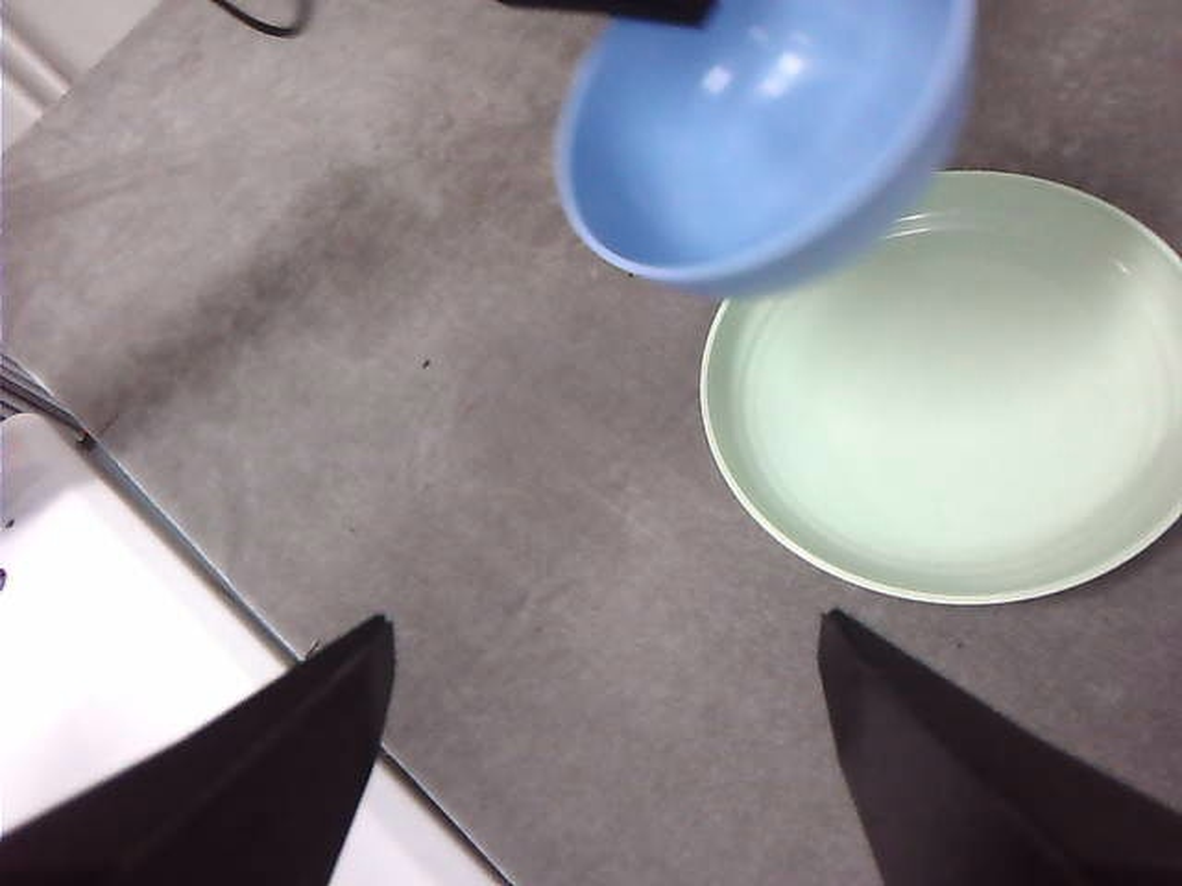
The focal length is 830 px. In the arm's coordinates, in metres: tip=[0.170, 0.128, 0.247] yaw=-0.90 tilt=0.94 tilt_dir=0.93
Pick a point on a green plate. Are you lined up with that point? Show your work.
Green plate: at (950, 423)
Where the gripper would land if it went straight down: (801, 814)
Gap right in the image ≈ 0.079 m
Gap up in the image ≈ 0.148 m
Image right, in the arm's axes = (cos(yaw), sin(yaw)) = (cos(-0.90), sin(-0.90)) = (0.622, -0.783)
Image up, in the arm's axes = (-sin(yaw), cos(yaw)) = (0.783, 0.622)
Move = gap right · image right + gap up · image up = 0.079 · (0.622, -0.783) + 0.148 · (0.783, 0.622) = (0.165, 0.030) m
New position = tip + move = (0.170, 0.128) + (0.165, 0.030) = (0.335, 0.158) m
Distance to move = √(0.165² + 0.030²) = 0.168 m
Lined up (within 0.02 m)? 0.168 ≥ 0.02, so no
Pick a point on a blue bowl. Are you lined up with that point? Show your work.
Blue bowl: at (745, 148)
Where the gripper would land if it went straight down: (801, 814)
Gap right in the image ≈ 0.018 m (measured in the arm's xy plane; from this camera angle, the point appears left of the landing spot)
Gap up in the image ≈ 0.218 m
Image right, in the arm's axes = (cos(yaw), sin(yaw)) = (cos(-0.90), sin(-0.90)) = (0.622, -0.783)
Image up, in the arm's axes = (-sin(yaw), cos(yaw)) = (0.783, 0.622)
Move = gap right · image right + gap up · image up = 0.018 · (0.622, -0.783) + 0.218 · (0.783, 0.622) = (0.182, 0.122) m
New position = tip + move = (0.170, 0.128) + (0.182, 0.122) = (0.352, 0.250) m
Distance to move = √(0.182² + 0.122²) = 0.219 m
Lined up (within 0.02 m)? 0.219 ≥ 0.02, so no
